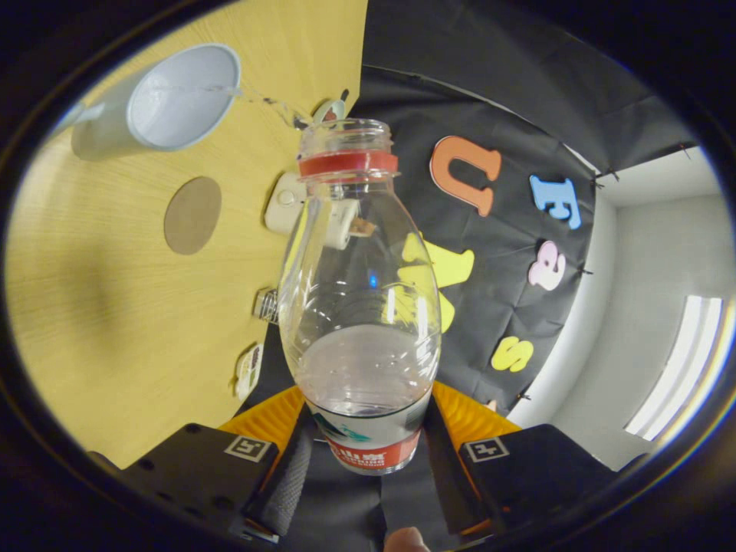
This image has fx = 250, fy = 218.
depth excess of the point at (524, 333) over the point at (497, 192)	156 mm
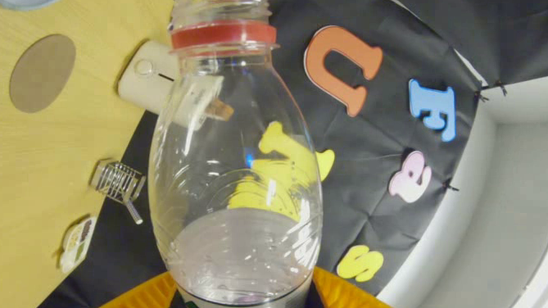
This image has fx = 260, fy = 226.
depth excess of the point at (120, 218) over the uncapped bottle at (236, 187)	612 mm
